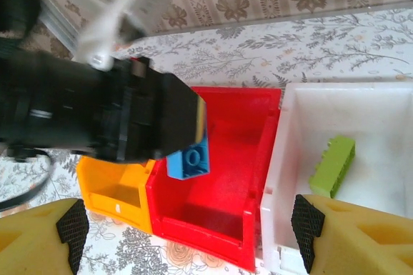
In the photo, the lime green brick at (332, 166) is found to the right of the gripper.
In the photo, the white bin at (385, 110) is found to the right of the gripper.
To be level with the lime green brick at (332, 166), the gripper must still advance 15.3 centimetres.
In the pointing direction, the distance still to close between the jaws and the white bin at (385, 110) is 17.4 centimetres.
